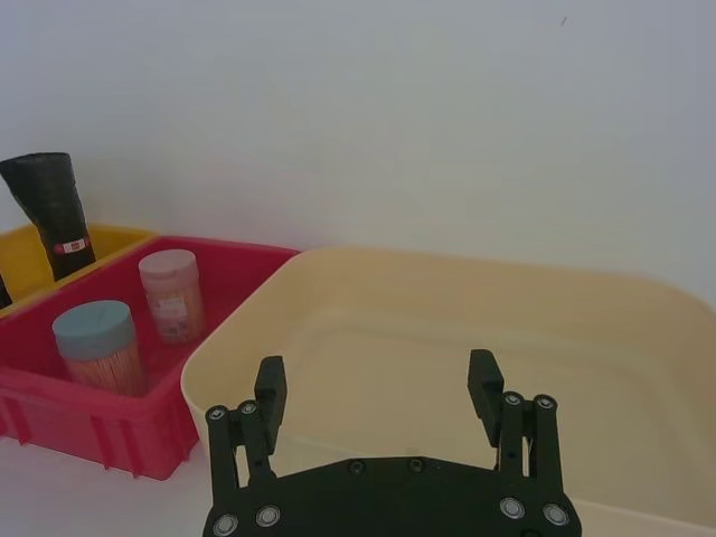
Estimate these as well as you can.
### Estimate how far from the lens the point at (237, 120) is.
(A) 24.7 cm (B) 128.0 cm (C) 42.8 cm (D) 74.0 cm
(C) 42.8 cm

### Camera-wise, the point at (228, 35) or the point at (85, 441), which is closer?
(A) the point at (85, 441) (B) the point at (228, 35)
(A) the point at (85, 441)

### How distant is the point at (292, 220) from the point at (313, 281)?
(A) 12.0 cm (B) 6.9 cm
(B) 6.9 cm

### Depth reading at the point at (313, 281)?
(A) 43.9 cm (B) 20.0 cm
(A) 43.9 cm

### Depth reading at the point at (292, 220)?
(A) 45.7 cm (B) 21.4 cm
(A) 45.7 cm

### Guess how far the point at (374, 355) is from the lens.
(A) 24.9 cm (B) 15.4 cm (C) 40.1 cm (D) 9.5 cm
(C) 40.1 cm

